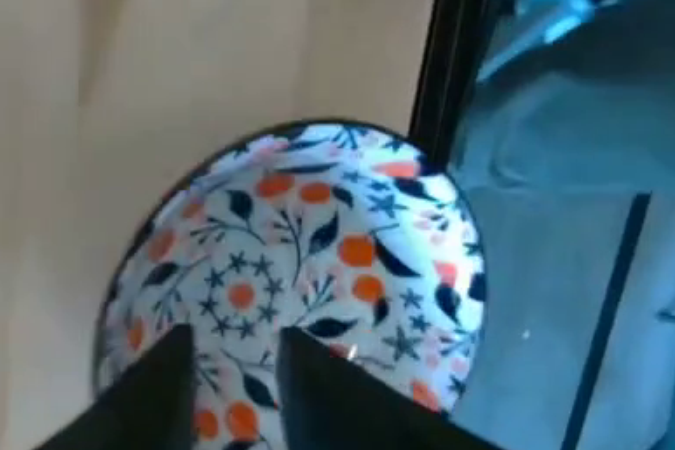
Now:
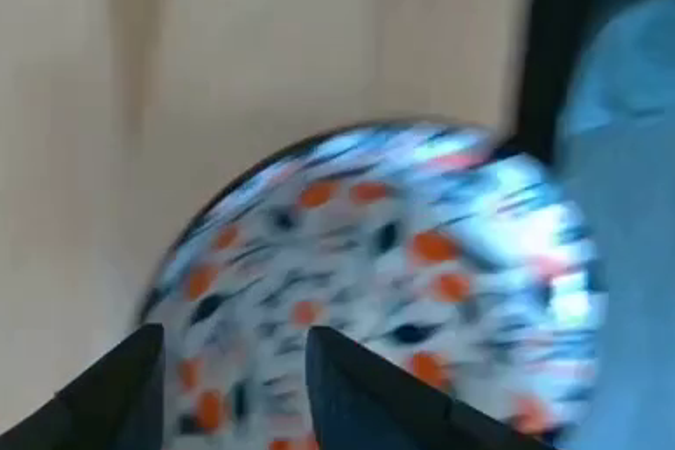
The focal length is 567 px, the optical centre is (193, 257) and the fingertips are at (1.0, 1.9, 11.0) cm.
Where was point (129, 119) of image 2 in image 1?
[77, 100]
